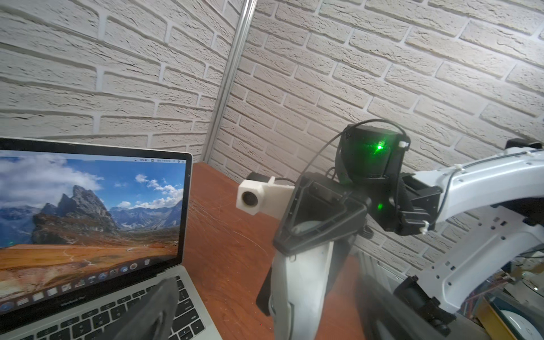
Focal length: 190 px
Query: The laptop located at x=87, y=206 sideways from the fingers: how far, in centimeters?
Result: Relative to the jaws, the side-to-side position of the laptop located at x=87, y=206 is 23.9 centimeters to the left.
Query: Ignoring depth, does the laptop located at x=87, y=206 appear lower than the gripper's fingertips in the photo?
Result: No.
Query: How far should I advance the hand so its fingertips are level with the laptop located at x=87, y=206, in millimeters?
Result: The axial distance from the jaws to the laptop located at x=87, y=206 is 147 millimeters.
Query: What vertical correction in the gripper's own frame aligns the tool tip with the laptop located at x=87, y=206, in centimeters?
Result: The TCP, moving up or down in the gripper frame to center on the laptop located at x=87, y=206, needs to go 6.1 centimeters down.
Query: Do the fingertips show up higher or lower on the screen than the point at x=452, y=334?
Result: In the picture, the fingertips appear higher than the point at x=452, y=334.
